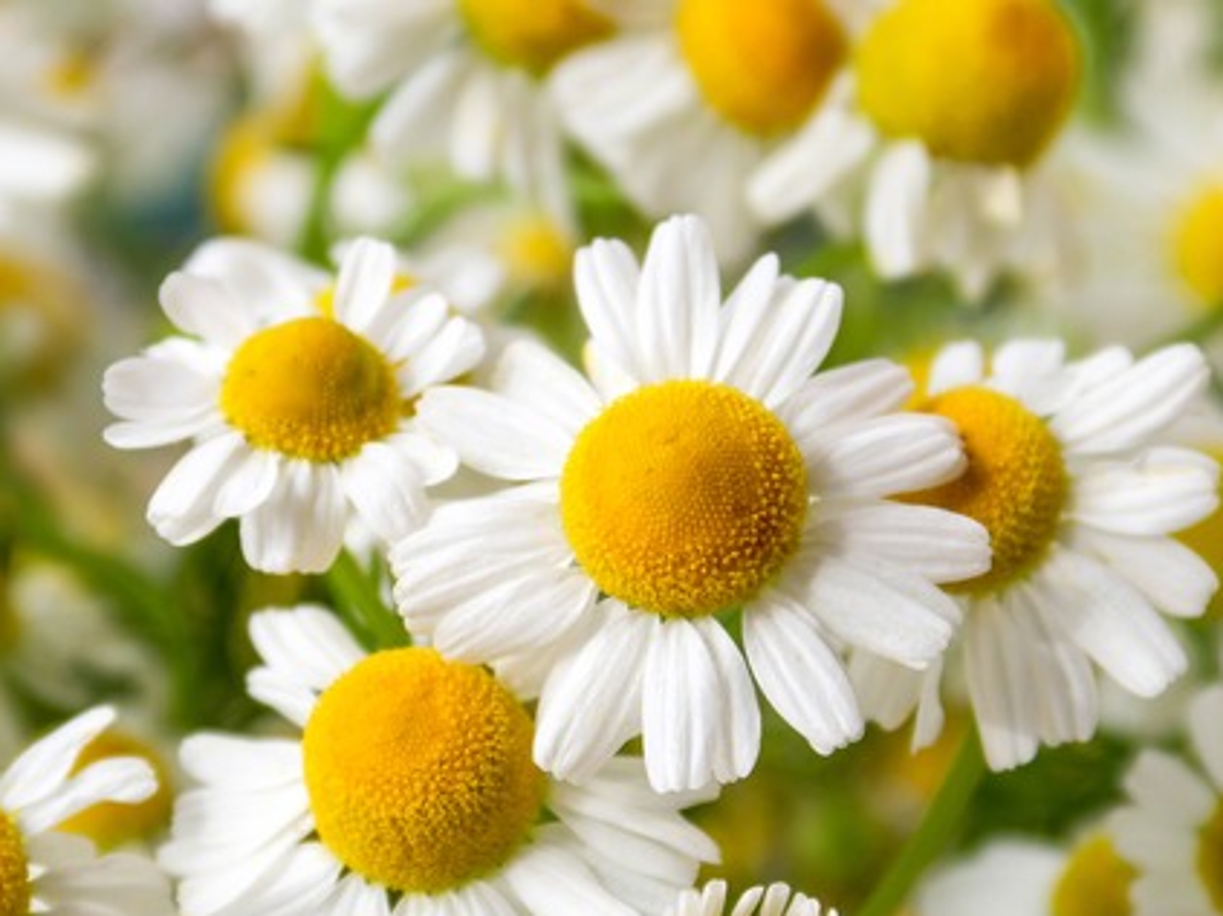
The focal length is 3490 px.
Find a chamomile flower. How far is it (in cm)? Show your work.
Location: (686, 521)
Edges: (409, 625), (941, 423)
Apparent size = sqrt((941 - 409)**2 + (625 - 423)**2) = 569 px
True size ~ 2.0 cm
Distance = focal length * true size / apparent size = 3490 * 2.0 / 569 = 12.3 cm
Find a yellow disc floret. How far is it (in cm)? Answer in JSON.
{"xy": [683, 498], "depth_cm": 11.9}
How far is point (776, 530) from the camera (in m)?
0.121
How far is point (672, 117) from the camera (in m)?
0.153
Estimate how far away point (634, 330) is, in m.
0.125
